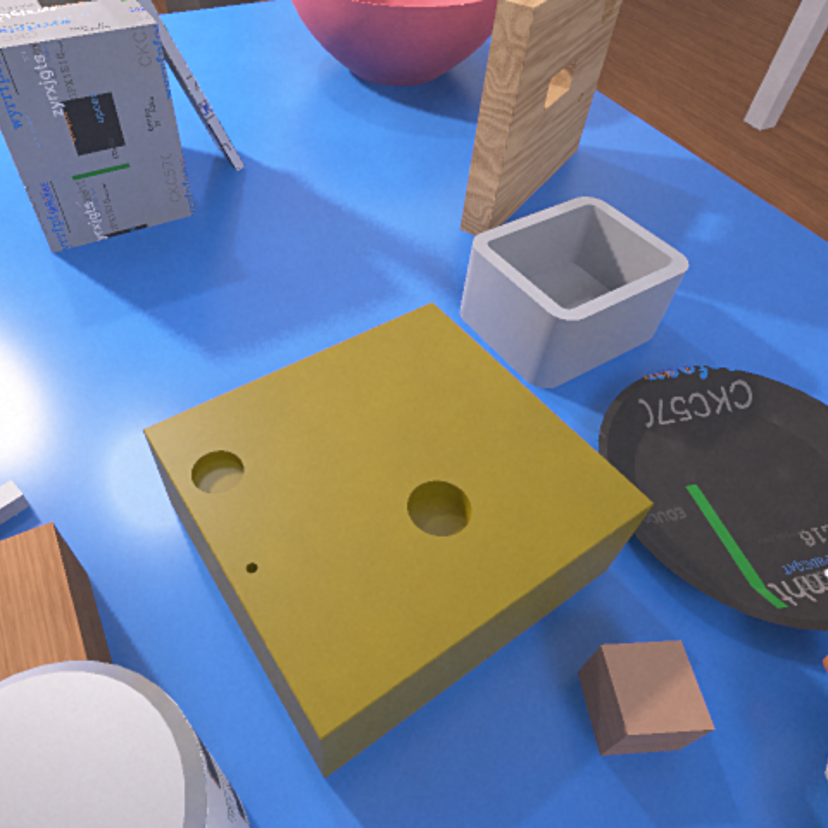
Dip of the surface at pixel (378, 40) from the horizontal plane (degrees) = 65°
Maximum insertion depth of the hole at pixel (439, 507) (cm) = 1.2 centimeters
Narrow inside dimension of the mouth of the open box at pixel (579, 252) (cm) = 7.0 centimeters
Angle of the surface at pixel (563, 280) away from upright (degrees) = 90°
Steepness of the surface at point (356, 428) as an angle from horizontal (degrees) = 0°
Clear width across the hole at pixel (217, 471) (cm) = 2.1 centimeters
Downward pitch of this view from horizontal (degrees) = 50°
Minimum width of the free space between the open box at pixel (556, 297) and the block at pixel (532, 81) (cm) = 4.8 centimeters
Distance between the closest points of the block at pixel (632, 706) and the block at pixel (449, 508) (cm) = 2.5 centimeters
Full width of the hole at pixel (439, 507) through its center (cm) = 2.5 centimeters
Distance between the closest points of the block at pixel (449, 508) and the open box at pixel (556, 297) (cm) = 5.2 centimeters
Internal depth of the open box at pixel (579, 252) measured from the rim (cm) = 4.5 centimeters
